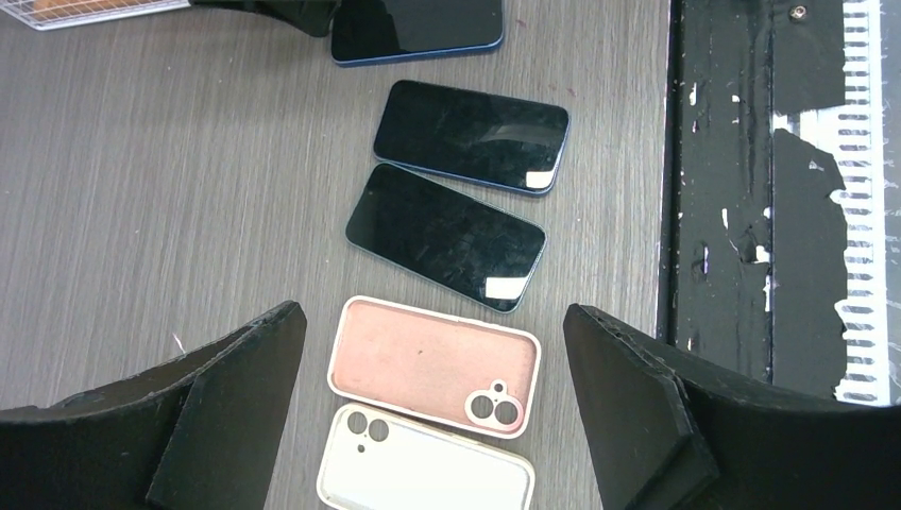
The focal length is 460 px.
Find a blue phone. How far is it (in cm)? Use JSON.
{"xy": [386, 31], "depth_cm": 38.5}
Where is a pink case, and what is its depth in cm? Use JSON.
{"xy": [432, 366], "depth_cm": 34.0}
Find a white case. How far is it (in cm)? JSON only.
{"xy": [426, 468], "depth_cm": 33.0}
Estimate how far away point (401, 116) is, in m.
0.369
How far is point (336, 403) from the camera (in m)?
0.353
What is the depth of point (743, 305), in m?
0.311
